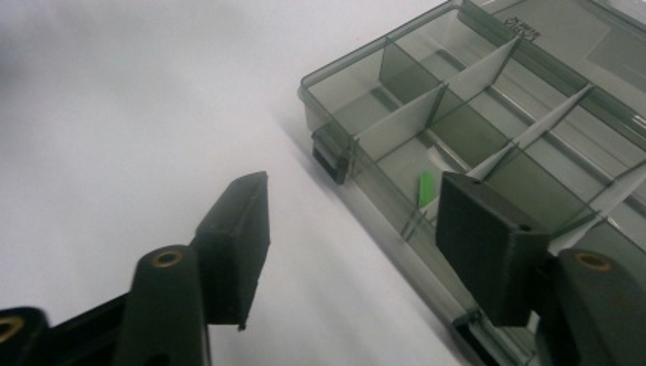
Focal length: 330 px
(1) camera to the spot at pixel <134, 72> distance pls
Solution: approximately 24.9 centimetres
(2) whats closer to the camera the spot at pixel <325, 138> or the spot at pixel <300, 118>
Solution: the spot at pixel <325, 138>
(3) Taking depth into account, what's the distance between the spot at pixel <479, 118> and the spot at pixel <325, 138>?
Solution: approximately 8.1 centimetres
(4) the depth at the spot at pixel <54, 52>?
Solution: approximately 26.0 centimetres
